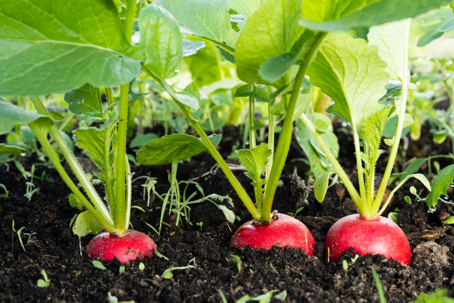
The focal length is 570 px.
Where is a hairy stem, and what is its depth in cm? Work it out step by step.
Location: (286, 133)
Edges: (261, 220), (317, 33)
Size in the image = √((317 - 261)² + (220 - 33)²) = 195 px
Physical size ≈ 7.0 cm
Depth = focal length × physical size / size in the image = 570 × 7.0 / 195 = 20.5 cm
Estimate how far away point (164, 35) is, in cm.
19.4
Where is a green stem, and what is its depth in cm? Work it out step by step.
Location: (397, 131)
Edges: (374, 214), (408, 20)
Size in the image = √((408 - 374)² + (214 - 20)²) = 197 px
Physical size ≈ 7.6 cm
Depth = focal length × physical size / size in the image = 570 × 7.6 / 197 = 22.0 cm
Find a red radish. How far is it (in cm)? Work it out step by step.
Location: (367, 238)
Edges: (326, 234), (409, 244)
Size in the image = √((409 - 326)² + (244 - 234)²) = 84 px
Physical size ≈ 3.1 cm
Depth = focal length × physical size / size in the image = 570 × 3.1 / 84 = 21.0 cm
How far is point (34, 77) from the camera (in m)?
0.18
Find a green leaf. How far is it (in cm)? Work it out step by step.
Location: (350, 76)
Edges: (329, 33), (368, 117)
Size in the image = √((368 - 329)² + (117 - 33)²) = 93 px
Physical size ≈ 3.4 cm
Depth = focal length × physical size / size in the image = 570 × 3.4 / 93 = 20.8 cm
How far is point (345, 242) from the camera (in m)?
0.21
